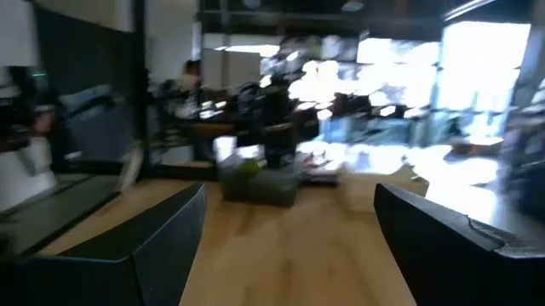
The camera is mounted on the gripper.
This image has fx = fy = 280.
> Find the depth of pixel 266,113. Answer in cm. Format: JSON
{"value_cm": 59.7}
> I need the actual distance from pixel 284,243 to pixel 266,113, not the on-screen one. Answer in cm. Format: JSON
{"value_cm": 27.0}
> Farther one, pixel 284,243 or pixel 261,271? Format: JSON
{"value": "pixel 284,243"}
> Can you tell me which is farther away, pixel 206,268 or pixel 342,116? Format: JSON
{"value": "pixel 342,116"}
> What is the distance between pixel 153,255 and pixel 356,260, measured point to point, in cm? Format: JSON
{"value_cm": 44.0}
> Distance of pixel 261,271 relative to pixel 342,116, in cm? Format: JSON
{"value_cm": 362.1}
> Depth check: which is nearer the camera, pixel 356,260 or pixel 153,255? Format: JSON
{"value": "pixel 153,255"}
